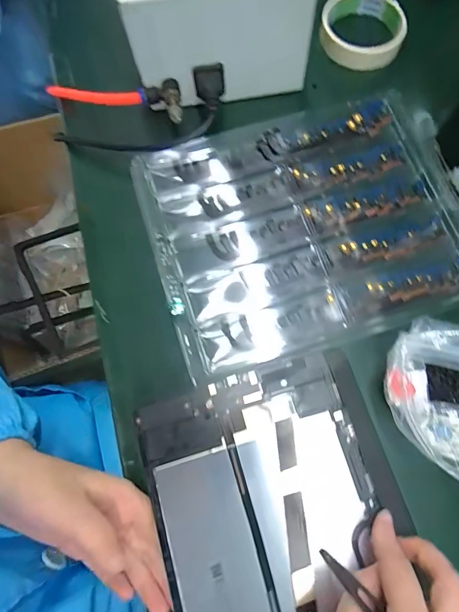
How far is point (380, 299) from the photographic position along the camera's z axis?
31.4cm

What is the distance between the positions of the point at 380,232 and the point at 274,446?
21.0 centimetres

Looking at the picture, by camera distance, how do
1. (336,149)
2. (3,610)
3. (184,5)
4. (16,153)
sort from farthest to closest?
(16,153), (336,149), (184,5), (3,610)

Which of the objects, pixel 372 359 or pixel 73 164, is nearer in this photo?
pixel 372 359

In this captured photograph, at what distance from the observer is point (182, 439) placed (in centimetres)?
26.7

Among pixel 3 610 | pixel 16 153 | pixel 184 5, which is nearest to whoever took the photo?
pixel 3 610

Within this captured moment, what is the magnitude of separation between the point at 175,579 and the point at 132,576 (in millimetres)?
29

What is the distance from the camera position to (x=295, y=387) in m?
0.27

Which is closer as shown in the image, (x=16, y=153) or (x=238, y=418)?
(x=238, y=418)

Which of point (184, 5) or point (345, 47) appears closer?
point (184, 5)

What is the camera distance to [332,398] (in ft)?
0.88

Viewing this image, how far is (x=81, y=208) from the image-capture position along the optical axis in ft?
1.23

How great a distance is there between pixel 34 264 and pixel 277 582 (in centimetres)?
70.1

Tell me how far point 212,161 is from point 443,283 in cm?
24.5

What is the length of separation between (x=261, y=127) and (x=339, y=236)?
0.428ft

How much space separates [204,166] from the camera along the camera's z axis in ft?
1.23

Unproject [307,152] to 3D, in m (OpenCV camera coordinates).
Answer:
(0.076, -0.147, 0.352)

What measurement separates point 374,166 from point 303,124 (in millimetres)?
80

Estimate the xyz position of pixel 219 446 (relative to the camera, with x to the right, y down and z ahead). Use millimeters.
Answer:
(-6, 101, 266)

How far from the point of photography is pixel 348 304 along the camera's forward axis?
31.3 centimetres

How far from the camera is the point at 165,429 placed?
0.882ft

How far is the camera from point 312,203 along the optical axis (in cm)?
34.0

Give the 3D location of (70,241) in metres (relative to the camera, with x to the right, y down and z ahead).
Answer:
(-0.303, -0.123, 0.744)
